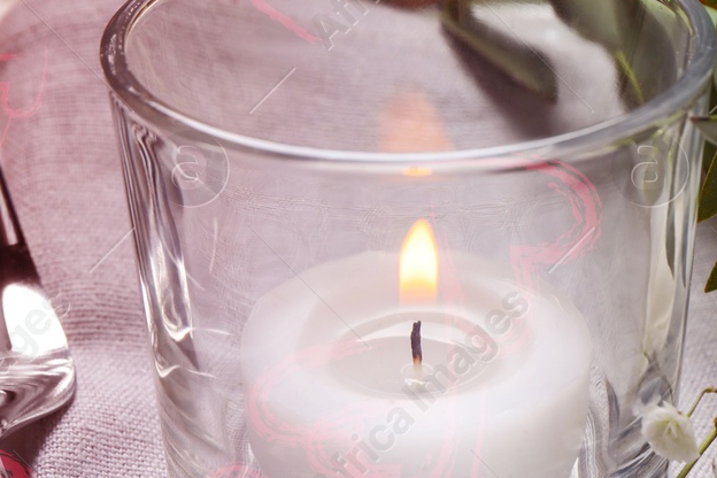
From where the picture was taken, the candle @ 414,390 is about 23 cm away.
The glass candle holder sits 22 cm from the camera.
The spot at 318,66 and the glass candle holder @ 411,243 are 8 cm apart.
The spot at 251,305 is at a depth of 24 cm.
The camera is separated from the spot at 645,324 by 23 cm.
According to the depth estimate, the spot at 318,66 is 29 cm from the camera.
